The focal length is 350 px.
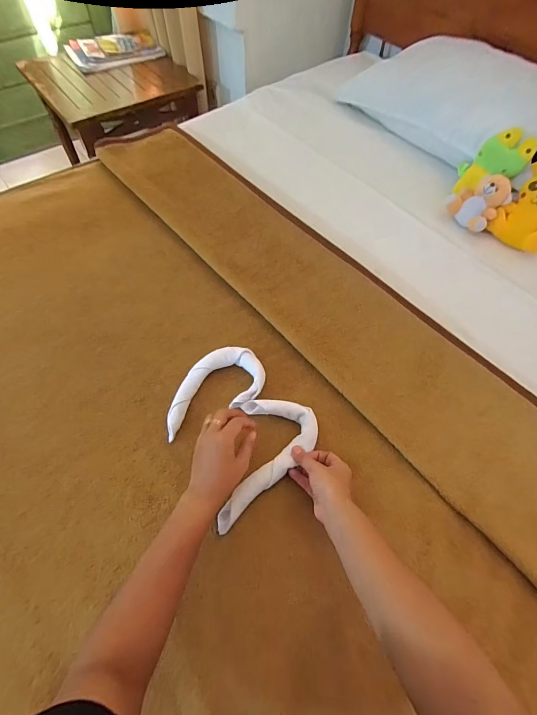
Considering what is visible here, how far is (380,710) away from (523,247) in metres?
0.917

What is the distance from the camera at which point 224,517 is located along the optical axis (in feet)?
1.645

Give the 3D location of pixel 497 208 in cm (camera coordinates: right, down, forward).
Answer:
(53.4, -34.9, 81.2)

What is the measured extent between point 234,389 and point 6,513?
1.248 ft

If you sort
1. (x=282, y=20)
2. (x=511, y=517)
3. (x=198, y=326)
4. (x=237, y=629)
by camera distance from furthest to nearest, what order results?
(x=282, y=20), (x=198, y=326), (x=511, y=517), (x=237, y=629)

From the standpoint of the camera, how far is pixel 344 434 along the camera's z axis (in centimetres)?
59.2

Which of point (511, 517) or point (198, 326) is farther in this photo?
point (198, 326)

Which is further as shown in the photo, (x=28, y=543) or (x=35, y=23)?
(x=35, y=23)

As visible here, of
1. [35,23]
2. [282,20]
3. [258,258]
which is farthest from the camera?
[35,23]

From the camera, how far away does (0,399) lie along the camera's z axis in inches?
23.17

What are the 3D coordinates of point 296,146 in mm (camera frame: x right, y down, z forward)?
(87, -666, 1095)

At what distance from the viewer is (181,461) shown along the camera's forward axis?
0.555 meters

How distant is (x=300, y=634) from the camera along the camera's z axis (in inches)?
17.87

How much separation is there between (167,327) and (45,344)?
8.68 inches

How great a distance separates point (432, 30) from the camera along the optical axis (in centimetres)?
123.4

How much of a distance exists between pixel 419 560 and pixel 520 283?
0.645 m

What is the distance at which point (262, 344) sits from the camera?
0.666 m

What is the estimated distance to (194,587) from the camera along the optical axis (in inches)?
18.15

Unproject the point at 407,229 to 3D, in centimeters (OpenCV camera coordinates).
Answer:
(35.1, -32.4, 87.9)

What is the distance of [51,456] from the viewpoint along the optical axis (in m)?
0.545

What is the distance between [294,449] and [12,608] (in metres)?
0.424

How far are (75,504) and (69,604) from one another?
0.406 feet

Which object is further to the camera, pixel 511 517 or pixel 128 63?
pixel 128 63
